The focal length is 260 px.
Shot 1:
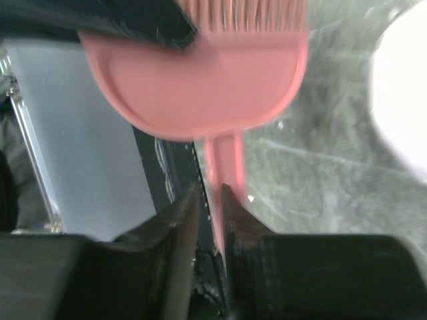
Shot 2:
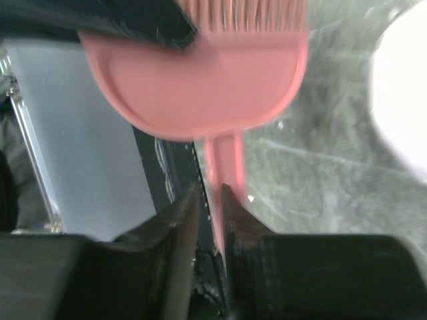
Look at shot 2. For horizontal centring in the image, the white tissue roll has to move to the left.
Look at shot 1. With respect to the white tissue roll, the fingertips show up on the left side of the frame.
